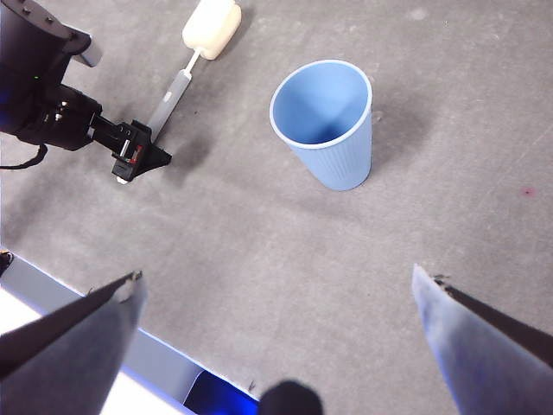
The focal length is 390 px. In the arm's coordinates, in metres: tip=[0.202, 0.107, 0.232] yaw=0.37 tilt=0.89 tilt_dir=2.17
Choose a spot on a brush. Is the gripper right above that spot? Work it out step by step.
Brush: at (173, 91)
Going straight down, the gripper lands at: (355, 360)
Offset right in the picture ~ -0.203 m
Offset up in the picture ~ 0.325 m
Picture right, in the arm's axes = (cos(yaw), sin(yaw)) = (cos(0.37), sin(0.37)) = (0.932, 0.362)
Picture up, in the arm's axes = (-sin(yaw), cos(yaw)) = (-0.362, 0.932)
Move = offset right * picture right + offset up * picture up = -0.203 * (0.932, 0.362) + 0.325 * (-0.362, 0.932) = (-0.307, 0.229) m
Target = tip + move = (0.202, 0.107) + (-0.307, 0.229) = (-0.105, 0.336) m
Length of the move = sqrt((-0.307)**2 + 0.229**2) = 0.383 m
Lined up (within 0.02 m)? 0.383 >= 0.02, so no
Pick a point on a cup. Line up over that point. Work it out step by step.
Cup: at (324, 121)
Going straight down, the gripper lands at: (355, 360)
Offset right in the picture ~ -0.006 m
Offset up in the picture ~ 0.204 m
Picture right, in the arm's axes = (cos(yaw), sin(yaw)) = (cos(0.37), sin(0.37)) = (0.932, 0.362)
Picture up, in the arm's axes = (-sin(yaw), cos(yaw)) = (-0.362, 0.932)
Move = offset right * picture right + offset up * picture up = -0.006 * (0.932, 0.362) + 0.204 * (-0.362, 0.932) = (-0.079, 0.188) m
Target = tip + move = (0.202, 0.107) + (-0.079, 0.188) = (0.123, 0.295) m
Length of the move = sqrt((-0.079)**2 + 0.188**2) = 0.204 m
Already lined up (within 0.02 m)? 0.204 >= 0.02, so no
